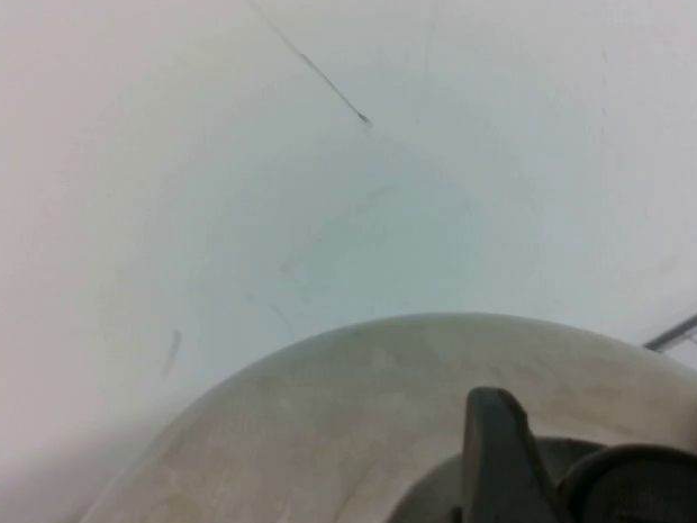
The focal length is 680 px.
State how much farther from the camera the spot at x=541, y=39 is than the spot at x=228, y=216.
~8.7 cm
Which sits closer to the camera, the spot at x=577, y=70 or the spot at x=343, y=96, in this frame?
the spot at x=343, y=96
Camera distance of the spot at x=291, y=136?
~37.1 cm
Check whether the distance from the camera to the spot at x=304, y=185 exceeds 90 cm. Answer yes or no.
no
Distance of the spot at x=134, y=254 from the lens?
~33.9 cm
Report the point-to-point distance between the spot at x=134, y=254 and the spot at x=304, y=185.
~10.0 cm
